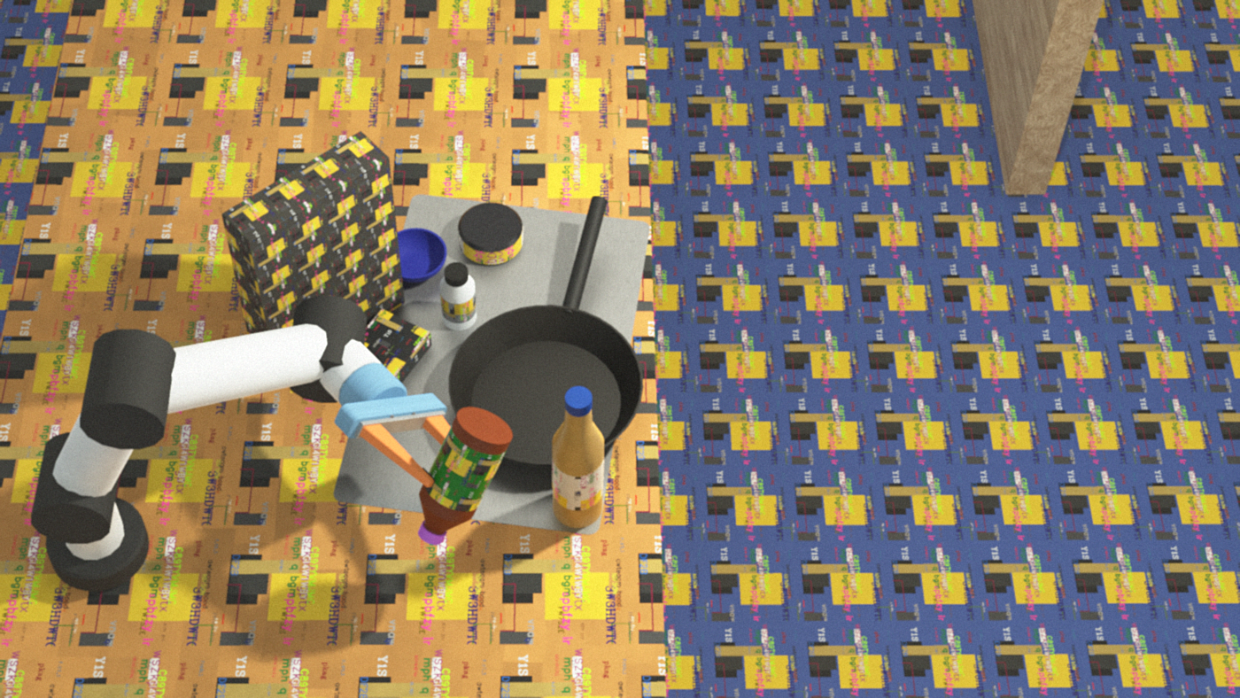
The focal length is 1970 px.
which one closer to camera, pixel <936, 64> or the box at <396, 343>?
the box at <396, 343>

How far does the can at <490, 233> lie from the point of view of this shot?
258 centimeters

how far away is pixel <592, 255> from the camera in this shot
254 centimeters

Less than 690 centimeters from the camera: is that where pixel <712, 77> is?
yes

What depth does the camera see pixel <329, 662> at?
225 centimeters

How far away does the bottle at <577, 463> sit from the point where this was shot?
225 centimeters

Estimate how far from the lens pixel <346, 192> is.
231 centimeters

